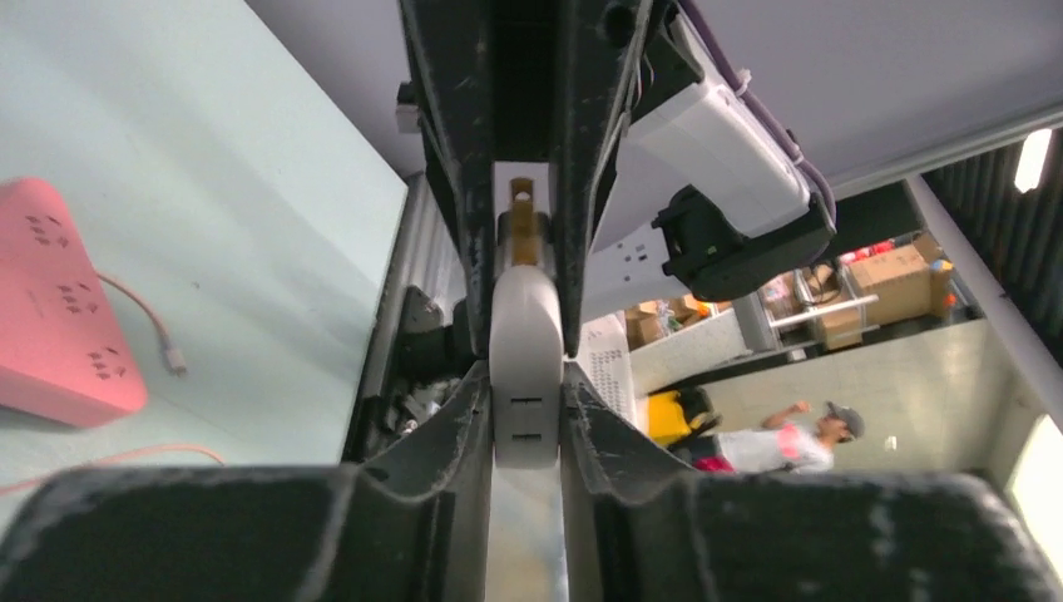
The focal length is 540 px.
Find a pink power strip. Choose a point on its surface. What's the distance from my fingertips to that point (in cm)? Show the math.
Where the fingertips would meet: pixel (529, 371), depth ~ 14.9 cm
Pink power strip: pixel (72, 381), depth ~ 29.3 cm
Ahead = object depth - fingertip depth = 29.3 - 14.9 = 14.4 cm
Right of the fingertips ~ -25.3 cm
Down from the fingertips ~ 2.5 cm
Straight-line distance = sqrt(ahead**2 + right**2 + down**2) = sqrt(14.4**2 + (-25.3)**2 + 2.5**2) = 29.2 cm
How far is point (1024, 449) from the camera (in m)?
3.861
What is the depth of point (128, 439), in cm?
35.3
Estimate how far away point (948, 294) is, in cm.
369.6
